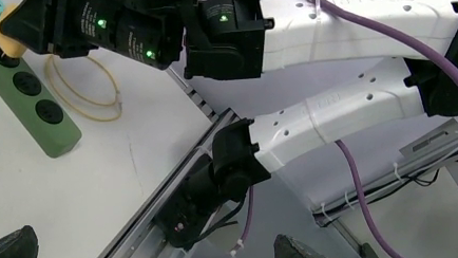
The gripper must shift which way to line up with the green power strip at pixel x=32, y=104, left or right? left
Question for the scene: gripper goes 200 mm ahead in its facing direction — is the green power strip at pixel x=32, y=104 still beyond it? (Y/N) Y
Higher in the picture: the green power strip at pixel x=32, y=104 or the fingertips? the green power strip at pixel x=32, y=104
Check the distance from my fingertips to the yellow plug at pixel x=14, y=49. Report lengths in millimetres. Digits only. 417
